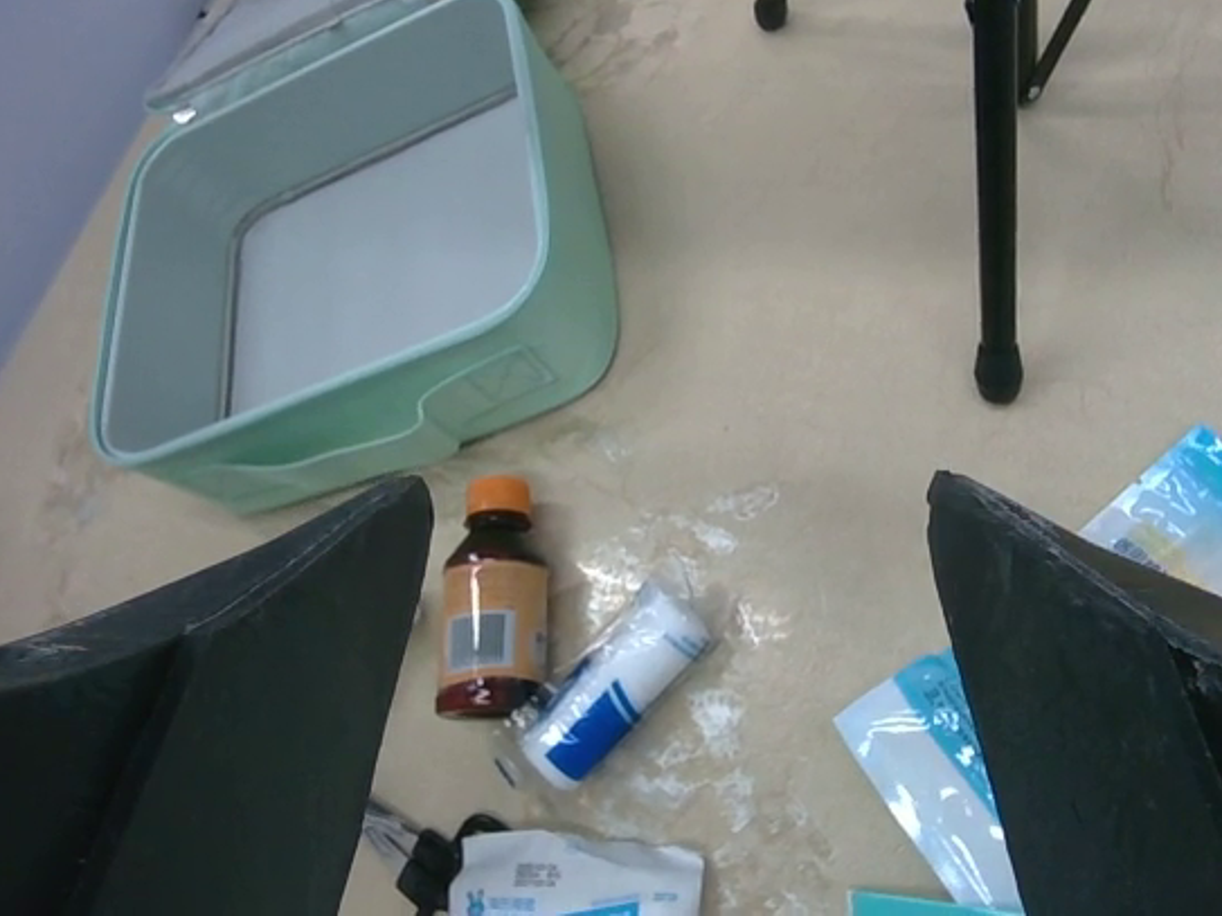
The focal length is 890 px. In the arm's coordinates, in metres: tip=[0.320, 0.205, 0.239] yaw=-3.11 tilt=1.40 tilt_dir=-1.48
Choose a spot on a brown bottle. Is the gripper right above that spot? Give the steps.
Brown bottle: at (496, 577)
Spot straight below the gripper: (887, 704)
Error right in the image ≈ -0.146 m
Error up in the image ≈ 0.054 m
Image right, in the arm's axes = (cos(yaw), sin(yaw)) = (cos(-3.11), sin(-3.11)) = (-1.000, -0.032)
Image up, in the arm's axes = (-sin(yaw), cos(yaw)) = (0.032, -1.000)
Move = error right × image right + error up × image up = -0.146 × (-1.000, -0.032) + 0.054 × (0.032, -1.000) = (0.148, -0.049) m
Goal = tip + move = (0.320, 0.205) + (0.148, -0.049) = (0.468, 0.156) m
Length of the move = √(0.148² + (-0.049)²) = 0.156 m
Lined up (within 0.02 m)? 0.156 ≥ 0.02, so no
